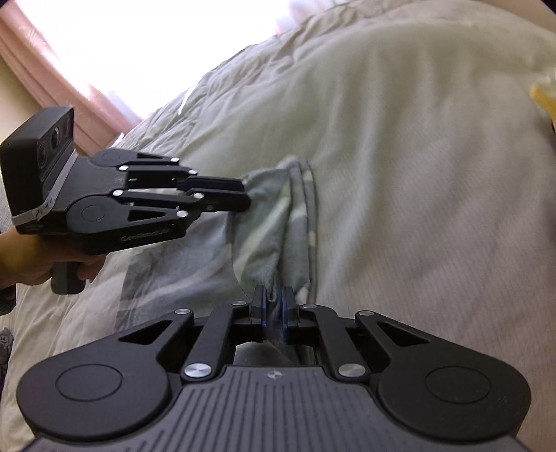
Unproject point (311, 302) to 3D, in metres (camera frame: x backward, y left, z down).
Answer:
(-0.163, -0.022, 0.042)

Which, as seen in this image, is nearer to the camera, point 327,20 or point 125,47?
point 327,20

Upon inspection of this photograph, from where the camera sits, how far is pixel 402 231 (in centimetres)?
16.1

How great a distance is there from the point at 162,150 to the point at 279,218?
0.513 m

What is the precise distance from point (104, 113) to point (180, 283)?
1831 mm

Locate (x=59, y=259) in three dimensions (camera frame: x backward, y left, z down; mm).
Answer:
(-152, 174, 18)

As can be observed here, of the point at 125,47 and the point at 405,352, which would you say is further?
the point at 125,47

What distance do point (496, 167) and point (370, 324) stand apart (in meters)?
0.160

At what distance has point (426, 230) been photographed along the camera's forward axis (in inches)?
5.95

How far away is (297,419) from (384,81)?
0.293 m

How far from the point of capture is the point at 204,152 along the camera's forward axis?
373mm

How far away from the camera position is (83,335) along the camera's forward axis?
0.965 ft

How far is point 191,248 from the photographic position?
27.3 centimetres

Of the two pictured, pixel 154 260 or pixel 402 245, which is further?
pixel 154 260

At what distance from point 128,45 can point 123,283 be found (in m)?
1.703

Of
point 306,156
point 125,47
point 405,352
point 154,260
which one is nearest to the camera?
point 405,352

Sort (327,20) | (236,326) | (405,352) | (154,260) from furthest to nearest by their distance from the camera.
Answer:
(327,20) → (154,260) → (236,326) → (405,352)

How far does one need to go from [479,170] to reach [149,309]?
1.085ft

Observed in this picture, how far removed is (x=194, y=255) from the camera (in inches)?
10.32

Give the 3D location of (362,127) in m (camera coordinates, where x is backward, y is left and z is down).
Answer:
(-0.225, -0.082, -0.105)

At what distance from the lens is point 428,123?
0.184m

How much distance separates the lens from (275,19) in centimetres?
114.7

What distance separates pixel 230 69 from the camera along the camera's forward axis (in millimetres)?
693
